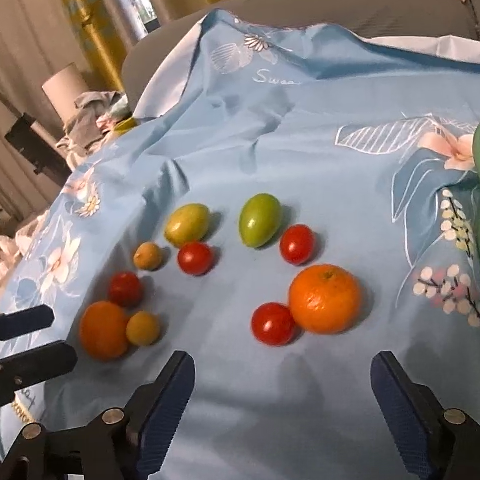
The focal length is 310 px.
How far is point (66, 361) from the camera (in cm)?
13.1
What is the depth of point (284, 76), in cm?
47.2
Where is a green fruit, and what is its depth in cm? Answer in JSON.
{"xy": [260, 216], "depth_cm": 22.7}
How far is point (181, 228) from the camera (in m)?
0.25
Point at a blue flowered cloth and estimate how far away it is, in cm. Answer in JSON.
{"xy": [282, 477], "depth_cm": 12.1}
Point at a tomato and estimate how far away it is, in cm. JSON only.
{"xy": [274, 328], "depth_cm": 17.5}
